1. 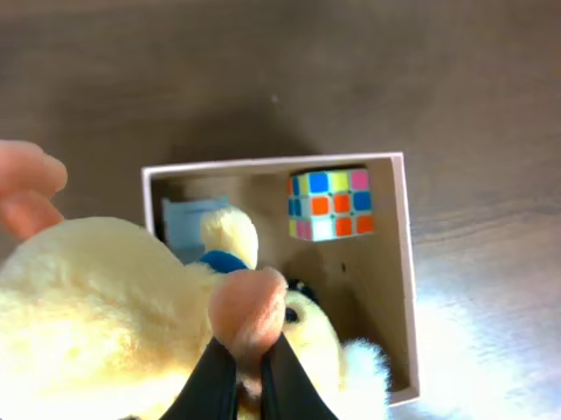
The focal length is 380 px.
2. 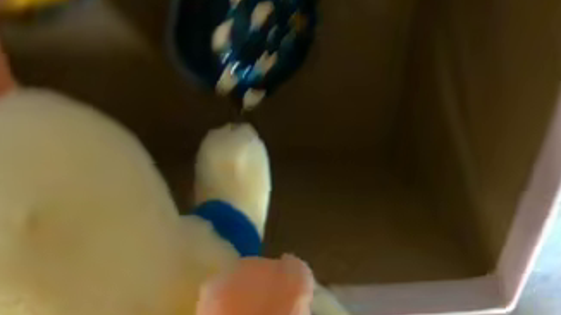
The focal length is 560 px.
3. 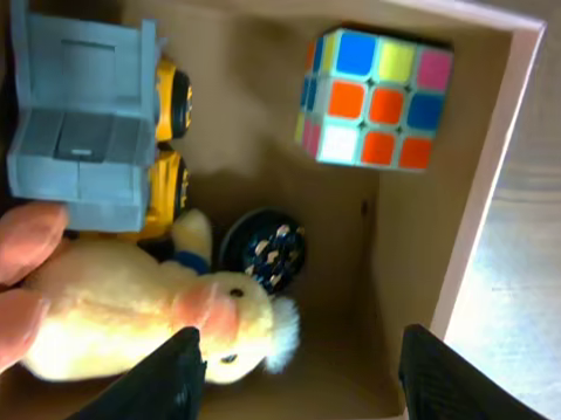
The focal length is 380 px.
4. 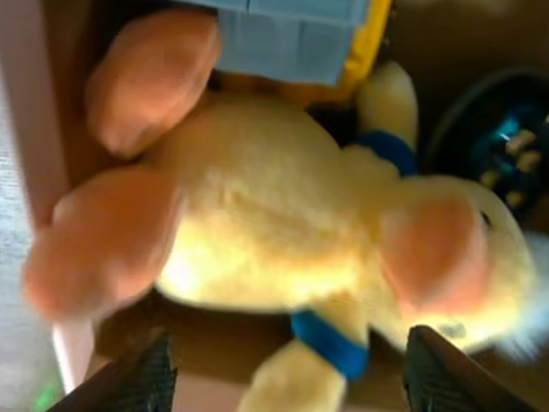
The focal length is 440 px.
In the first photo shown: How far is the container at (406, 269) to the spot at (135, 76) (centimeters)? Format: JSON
{"result_cm": 28.1}

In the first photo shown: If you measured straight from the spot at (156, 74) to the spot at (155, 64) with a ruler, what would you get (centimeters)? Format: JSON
{"result_cm": 1.0}

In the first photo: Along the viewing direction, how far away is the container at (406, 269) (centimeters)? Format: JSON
{"result_cm": 29.2}

